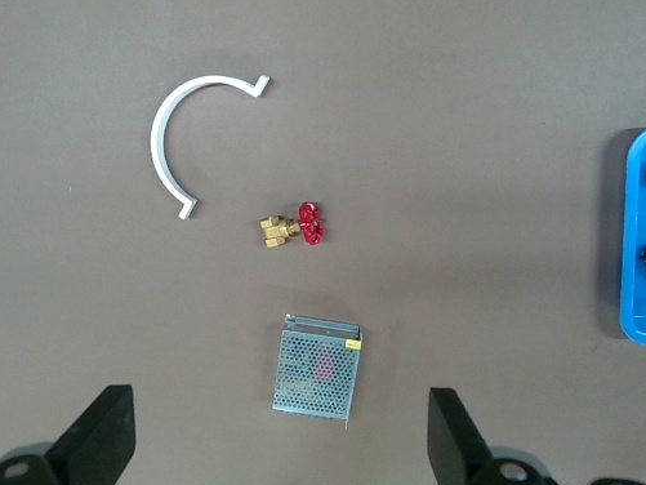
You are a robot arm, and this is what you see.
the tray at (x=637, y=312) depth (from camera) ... 63.7 centimetres
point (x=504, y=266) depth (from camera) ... 63.6 centimetres
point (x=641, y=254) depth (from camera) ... 62.4 centimetres
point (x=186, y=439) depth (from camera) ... 69.7 centimetres
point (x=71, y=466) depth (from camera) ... 11.5 centimetres
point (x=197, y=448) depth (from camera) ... 70.0 centimetres
